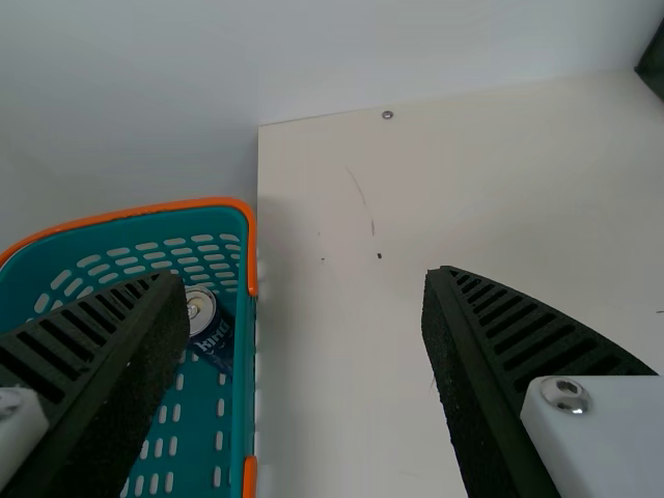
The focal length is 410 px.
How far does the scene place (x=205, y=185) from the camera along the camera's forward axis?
61.5 centimetres

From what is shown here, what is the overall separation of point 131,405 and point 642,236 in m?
0.46

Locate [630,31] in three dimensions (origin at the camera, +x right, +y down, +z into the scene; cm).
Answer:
(34.6, -24.5, 46.5)

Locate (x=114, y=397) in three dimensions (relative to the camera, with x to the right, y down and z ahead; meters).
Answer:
(-0.041, 0.029, 0.075)

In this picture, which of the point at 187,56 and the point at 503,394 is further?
the point at 187,56

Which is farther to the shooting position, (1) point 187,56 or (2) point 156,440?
(2) point 156,440

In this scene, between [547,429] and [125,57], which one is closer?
[547,429]

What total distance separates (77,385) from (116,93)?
49.7 cm

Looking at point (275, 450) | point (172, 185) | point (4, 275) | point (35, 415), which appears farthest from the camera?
point (172, 185)

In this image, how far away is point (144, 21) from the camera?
1.344 ft

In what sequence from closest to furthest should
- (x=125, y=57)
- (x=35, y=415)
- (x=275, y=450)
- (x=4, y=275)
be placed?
(x=35, y=415) < (x=275, y=450) < (x=4, y=275) < (x=125, y=57)

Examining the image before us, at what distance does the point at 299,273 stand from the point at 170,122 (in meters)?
0.27

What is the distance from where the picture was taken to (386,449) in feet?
1.05

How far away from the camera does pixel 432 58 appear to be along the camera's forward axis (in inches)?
18.68

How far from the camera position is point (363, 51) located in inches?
18.09

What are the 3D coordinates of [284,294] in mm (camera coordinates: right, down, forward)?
(-47, 51, 405)

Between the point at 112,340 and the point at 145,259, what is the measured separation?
1.435 ft

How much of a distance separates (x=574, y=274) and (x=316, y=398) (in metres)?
0.26

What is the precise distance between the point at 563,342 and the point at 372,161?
0.41 meters

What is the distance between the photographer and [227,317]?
41.1 cm

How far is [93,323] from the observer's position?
9.0 cm

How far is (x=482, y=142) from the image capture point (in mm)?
471

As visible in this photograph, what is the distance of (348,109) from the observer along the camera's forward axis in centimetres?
52.4
